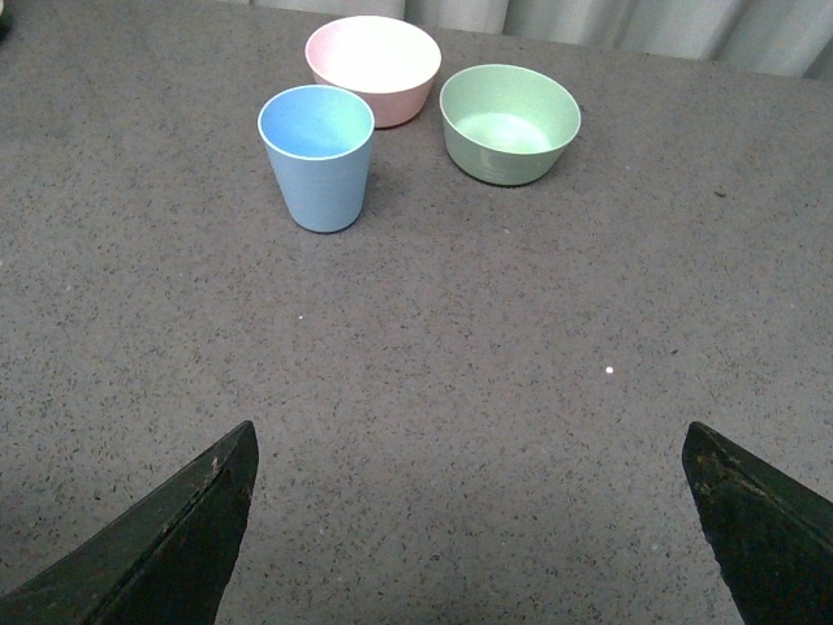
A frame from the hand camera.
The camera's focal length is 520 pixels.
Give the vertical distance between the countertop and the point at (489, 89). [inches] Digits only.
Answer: 1.1
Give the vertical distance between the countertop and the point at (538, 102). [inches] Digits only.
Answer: 1.1
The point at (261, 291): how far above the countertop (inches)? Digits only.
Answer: 0.0
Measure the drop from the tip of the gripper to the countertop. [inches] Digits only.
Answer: 8.1
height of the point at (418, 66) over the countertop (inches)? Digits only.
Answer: 0.8
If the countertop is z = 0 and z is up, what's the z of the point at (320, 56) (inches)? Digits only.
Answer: 1.2
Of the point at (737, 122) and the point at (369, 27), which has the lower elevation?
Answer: point at (737, 122)
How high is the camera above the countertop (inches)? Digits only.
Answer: 11.8
